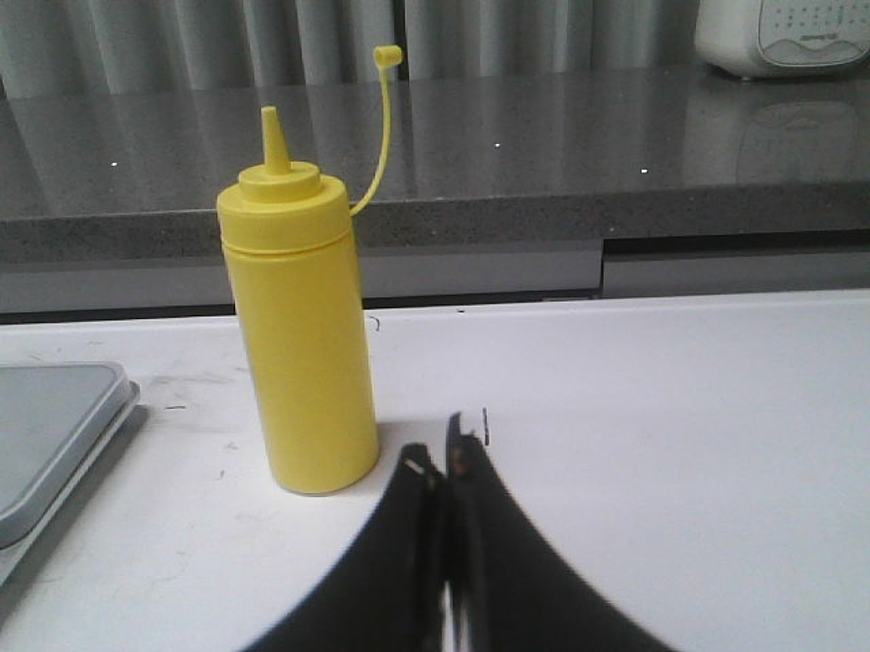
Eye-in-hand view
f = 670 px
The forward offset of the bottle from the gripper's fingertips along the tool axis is 0.193 meters.
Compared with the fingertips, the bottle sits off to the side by 0.068 meters left.
